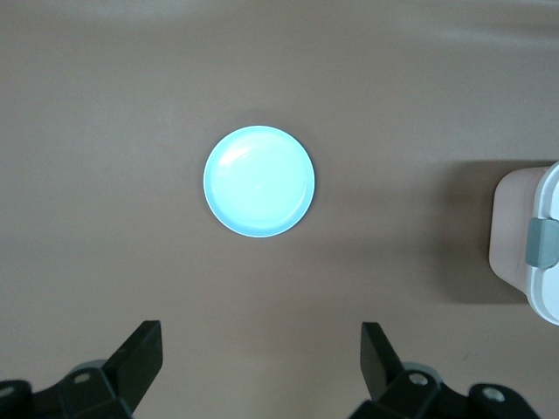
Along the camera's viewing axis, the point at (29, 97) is 0.562 m out.
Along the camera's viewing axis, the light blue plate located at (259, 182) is 0.575 m out.
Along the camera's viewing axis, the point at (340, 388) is 0.633 m out.
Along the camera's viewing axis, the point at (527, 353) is 0.627 m out.
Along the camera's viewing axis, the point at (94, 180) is 0.580 m out.
